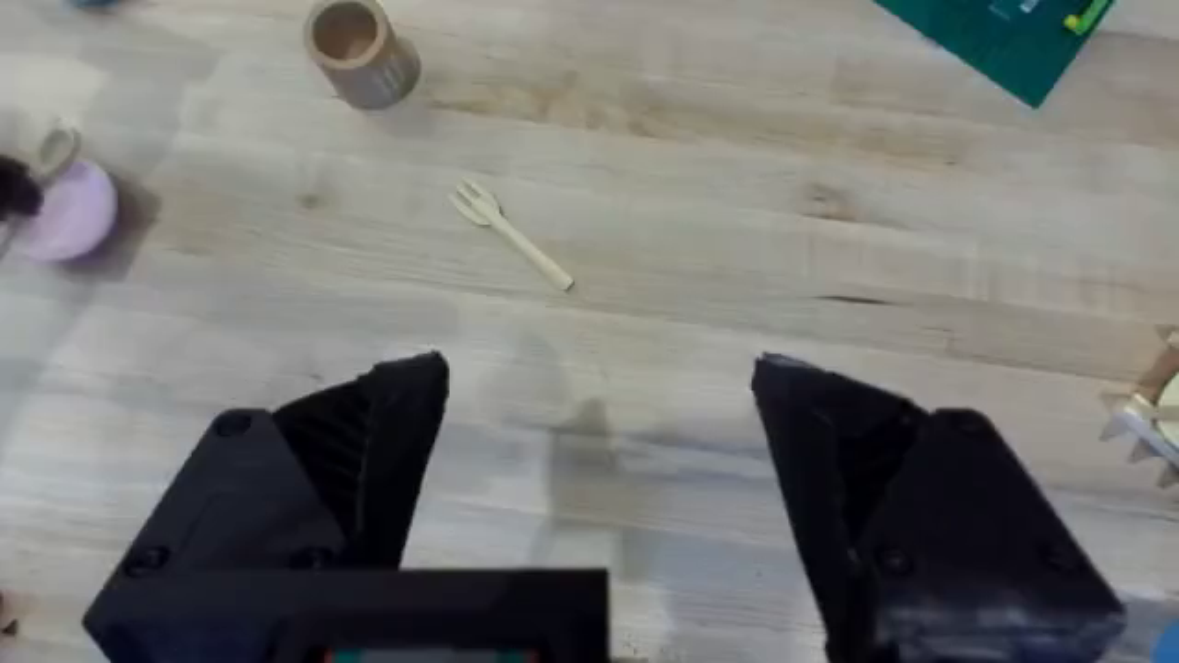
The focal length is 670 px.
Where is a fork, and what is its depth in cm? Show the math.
Pixel: (472, 199)
Endpoints: (457, 189), (571, 277)
Size in the image = sqrt((571 - 457)^2 + (277 - 189)^2) = 144 px
True size ≈ 10.7 cm
Depth = focal length * true size / size in the image = 670 * 10.7 / 144 = 49.8 cm
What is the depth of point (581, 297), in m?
0.488
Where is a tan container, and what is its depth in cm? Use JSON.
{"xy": [371, 65], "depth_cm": 45.9}
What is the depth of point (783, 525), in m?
0.467
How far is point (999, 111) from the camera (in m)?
0.514
